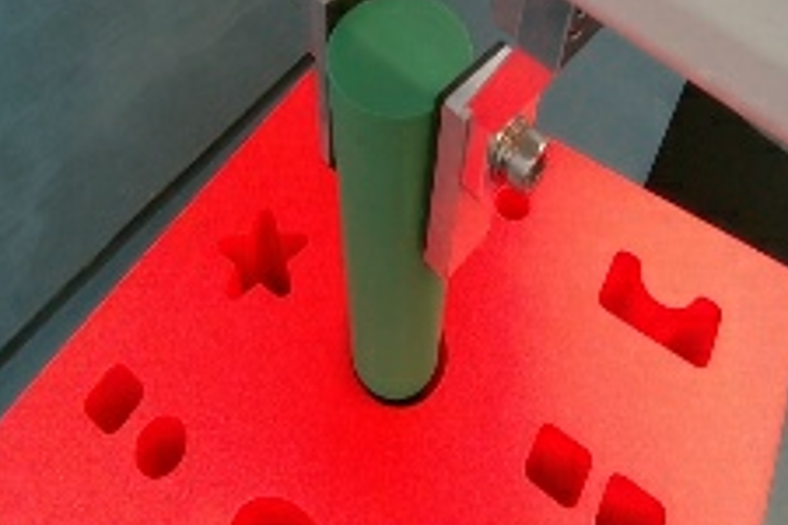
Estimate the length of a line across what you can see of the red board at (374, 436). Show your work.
Real span ≈ 24.9 cm
Endpoints: (48, 368), (761, 518)
Span in the image = √((761 − 48)² + (518 − 368)²) = 729 px
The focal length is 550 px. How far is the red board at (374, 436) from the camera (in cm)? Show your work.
Distance = focal length × real span ÷ span in the image = 550 × 24.9 ÷ 729 = 18.8 cm
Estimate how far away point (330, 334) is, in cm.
20.8
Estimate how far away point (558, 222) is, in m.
0.229
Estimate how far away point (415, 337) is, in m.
0.168
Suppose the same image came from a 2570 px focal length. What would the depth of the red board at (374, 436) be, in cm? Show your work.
Distance = focal length × real span ÷ span in the image = 2570 × 24.9 ÷ 729 = 87.8 cm
